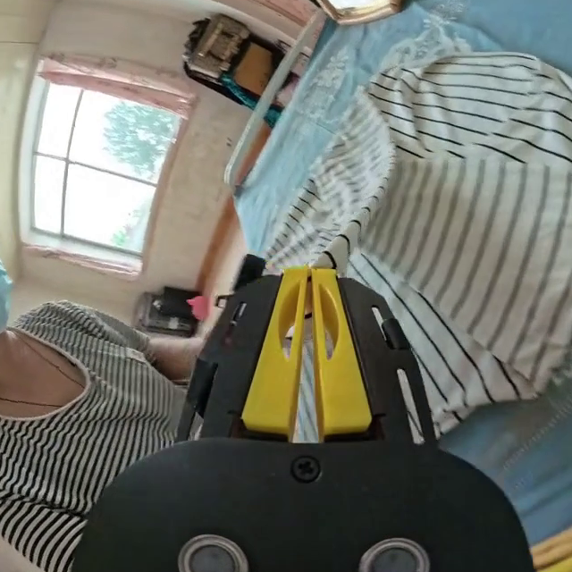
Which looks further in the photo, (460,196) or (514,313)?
(460,196)

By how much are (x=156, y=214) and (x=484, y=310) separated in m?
4.334

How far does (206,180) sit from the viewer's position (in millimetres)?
3512

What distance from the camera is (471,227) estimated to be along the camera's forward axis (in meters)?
0.248

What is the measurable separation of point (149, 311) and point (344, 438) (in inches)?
186.55

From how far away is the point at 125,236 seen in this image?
3.918 meters

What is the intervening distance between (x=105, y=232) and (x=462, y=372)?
16.556 ft

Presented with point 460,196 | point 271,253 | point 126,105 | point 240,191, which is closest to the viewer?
point 460,196

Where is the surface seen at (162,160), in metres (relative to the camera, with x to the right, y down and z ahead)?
(-1.883, -1.833, 3.233)

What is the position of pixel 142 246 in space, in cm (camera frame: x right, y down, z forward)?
(-255.9, -67.8, 405.0)

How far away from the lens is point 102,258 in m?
3.808

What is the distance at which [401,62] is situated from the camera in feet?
1.289

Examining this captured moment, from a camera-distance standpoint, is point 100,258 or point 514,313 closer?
point 514,313

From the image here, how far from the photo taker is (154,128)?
2.848 meters

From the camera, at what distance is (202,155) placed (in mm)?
3207

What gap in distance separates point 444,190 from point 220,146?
3621mm

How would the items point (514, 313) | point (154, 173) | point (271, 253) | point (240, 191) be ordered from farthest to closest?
point (154, 173) > point (240, 191) > point (271, 253) > point (514, 313)

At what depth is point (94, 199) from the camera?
11.055 ft

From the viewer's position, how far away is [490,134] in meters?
0.226

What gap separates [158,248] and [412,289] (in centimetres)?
450.8

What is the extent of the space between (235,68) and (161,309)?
376.4 cm

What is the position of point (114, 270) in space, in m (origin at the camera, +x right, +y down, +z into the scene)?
(-2.988, -0.243, 3.828)
